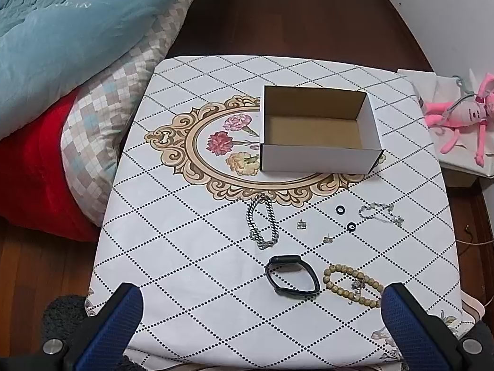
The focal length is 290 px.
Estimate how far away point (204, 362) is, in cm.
33.0
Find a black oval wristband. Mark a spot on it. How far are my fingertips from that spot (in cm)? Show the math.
Where the fingertips would meet: pixel (259, 275), depth ≈ 13.1 cm
Black oval wristband: pixel (282, 259), depth ≈ 37.8 cm
Ahead = object depth − fingertip depth = 37.8 − 13.1 = 24.7 cm
Right of the fingertips ≈ 3.0 cm
Down from the fingertips ≈ 4.4 cm
Straight-line distance = √(ahead² + right² + down²) = √(24.7² + 3.0² + 4.4²) = 25.3 cm
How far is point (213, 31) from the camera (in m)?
1.300
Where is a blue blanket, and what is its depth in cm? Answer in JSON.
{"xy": [57, 25], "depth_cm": 38.0}
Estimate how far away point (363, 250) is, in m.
0.391
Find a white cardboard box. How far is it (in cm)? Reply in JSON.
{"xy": [311, 129], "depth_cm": 47.5}
